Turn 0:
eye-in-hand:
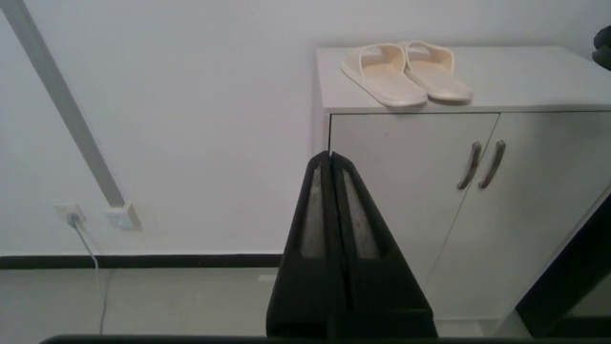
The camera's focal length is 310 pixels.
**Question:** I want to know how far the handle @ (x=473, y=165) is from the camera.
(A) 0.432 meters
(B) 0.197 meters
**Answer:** (A) 0.432 meters

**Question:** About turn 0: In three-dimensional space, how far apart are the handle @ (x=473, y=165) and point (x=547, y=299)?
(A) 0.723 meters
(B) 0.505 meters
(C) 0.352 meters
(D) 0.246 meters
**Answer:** (B) 0.505 meters

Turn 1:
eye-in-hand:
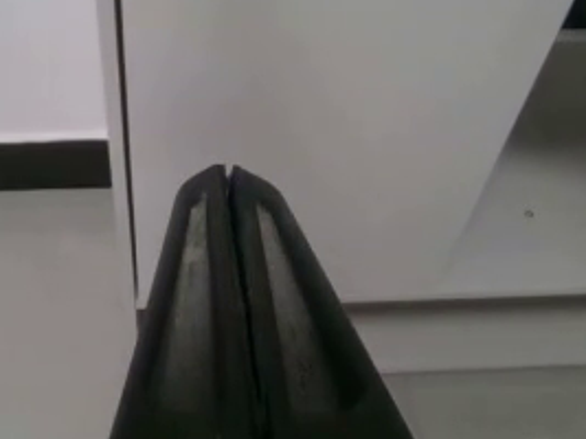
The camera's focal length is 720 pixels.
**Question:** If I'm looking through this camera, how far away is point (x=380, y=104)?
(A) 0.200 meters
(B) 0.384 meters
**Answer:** (B) 0.384 meters

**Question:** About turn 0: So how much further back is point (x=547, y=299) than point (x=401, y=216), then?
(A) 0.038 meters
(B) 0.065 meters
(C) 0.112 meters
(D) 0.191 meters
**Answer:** (D) 0.191 meters

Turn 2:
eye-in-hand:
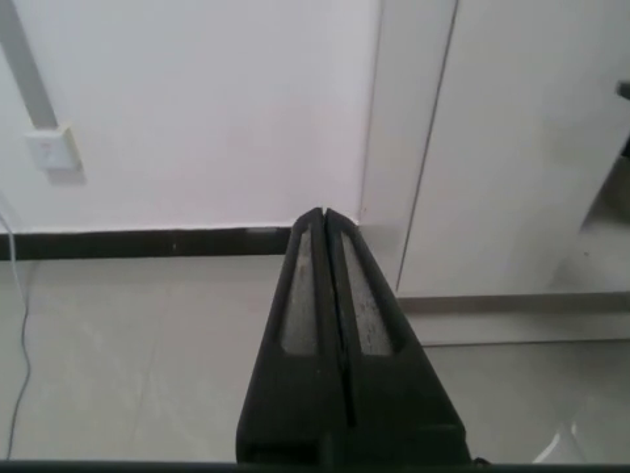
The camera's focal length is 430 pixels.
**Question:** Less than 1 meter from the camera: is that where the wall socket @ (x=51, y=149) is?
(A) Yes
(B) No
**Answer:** (A) Yes

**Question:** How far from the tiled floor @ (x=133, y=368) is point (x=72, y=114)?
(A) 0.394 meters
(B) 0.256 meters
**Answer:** (A) 0.394 meters

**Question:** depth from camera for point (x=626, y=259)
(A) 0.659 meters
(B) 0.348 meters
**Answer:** (A) 0.659 meters

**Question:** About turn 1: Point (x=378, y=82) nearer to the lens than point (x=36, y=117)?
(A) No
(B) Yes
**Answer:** (B) Yes

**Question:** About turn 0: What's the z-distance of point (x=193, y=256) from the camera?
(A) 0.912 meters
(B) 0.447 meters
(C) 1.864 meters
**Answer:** (A) 0.912 meters

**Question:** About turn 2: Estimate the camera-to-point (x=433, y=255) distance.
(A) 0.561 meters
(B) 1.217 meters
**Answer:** (A) 0.561 meters

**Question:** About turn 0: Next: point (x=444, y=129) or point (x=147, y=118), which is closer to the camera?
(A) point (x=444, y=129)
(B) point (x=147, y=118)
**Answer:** (A) point (x=444, y=129)

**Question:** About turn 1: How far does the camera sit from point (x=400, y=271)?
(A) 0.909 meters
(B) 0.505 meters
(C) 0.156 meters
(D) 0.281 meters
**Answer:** (B) 0.505 meters

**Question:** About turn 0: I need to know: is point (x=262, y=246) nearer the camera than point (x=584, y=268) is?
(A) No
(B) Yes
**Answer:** (A) No

